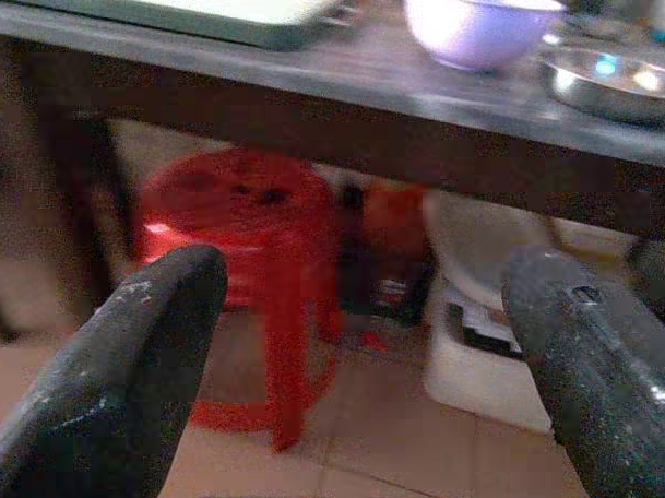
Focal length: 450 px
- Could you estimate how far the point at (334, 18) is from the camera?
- approximately 483 mm
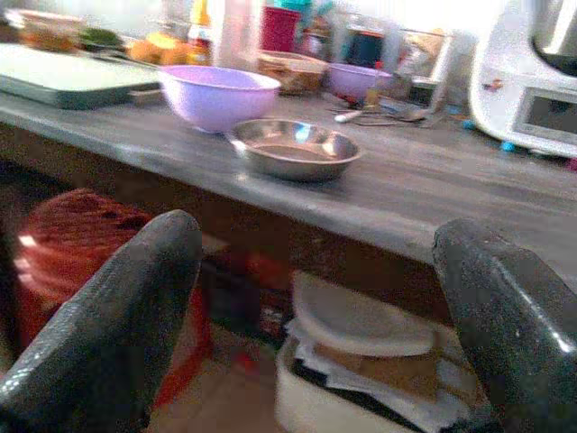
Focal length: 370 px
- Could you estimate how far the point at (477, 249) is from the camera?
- approximately 78 mm
